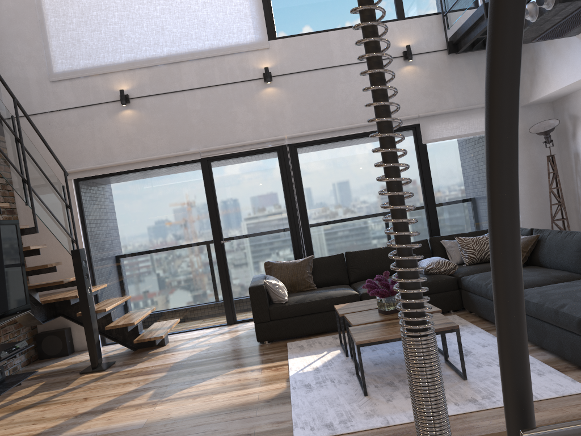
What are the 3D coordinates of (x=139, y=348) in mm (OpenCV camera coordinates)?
(-1675, 1362, 5594)

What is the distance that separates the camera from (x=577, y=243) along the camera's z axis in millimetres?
4082

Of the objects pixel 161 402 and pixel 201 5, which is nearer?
pixel 161 402

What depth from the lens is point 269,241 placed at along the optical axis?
20.2 feet

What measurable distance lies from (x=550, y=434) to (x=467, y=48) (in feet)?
21.6

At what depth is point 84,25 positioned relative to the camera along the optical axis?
596 centimetres

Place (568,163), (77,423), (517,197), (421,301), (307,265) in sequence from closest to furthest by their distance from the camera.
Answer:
(517,197)
(421,301)
(77,423)
(307,265)
(568,163)

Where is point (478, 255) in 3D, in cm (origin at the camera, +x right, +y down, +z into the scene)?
(194, 31, 521)

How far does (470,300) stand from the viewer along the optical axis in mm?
4651

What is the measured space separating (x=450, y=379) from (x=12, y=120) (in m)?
3.99

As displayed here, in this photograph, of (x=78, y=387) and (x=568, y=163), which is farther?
(x=568, y=163)

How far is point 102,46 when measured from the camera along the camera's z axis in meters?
5.97

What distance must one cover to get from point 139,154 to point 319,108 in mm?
2222

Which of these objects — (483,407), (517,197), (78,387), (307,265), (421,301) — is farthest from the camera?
(307,265)

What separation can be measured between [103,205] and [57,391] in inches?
94.1

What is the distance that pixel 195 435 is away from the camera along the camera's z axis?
2986mm

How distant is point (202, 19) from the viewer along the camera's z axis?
5992 mm

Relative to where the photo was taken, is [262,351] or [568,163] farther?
[568,163]

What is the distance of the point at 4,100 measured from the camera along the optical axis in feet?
19.6

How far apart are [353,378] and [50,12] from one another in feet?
17.8

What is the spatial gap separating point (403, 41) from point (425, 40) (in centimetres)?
26

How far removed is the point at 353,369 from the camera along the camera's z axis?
3702 millimetres

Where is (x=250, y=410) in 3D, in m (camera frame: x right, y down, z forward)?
(-0.26, 1.19, 3.24)
